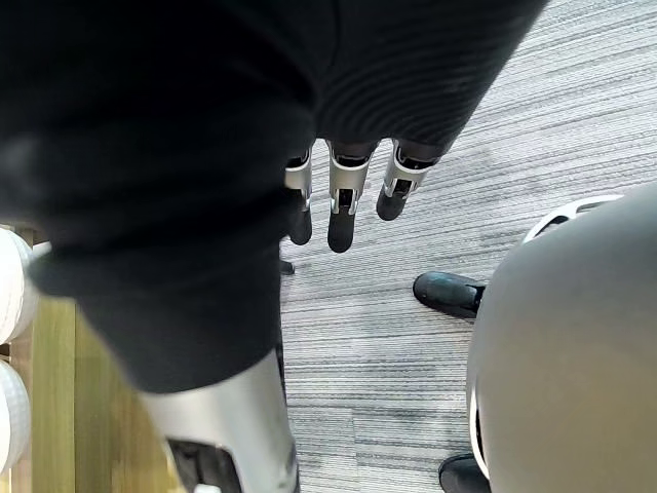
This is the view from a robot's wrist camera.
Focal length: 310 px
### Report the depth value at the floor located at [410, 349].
~55.5 centimetres

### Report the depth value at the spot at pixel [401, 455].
~54.3 centimetres

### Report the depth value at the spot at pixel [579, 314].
~11.6 centimetres

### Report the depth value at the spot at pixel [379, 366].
~57.3 centimetres

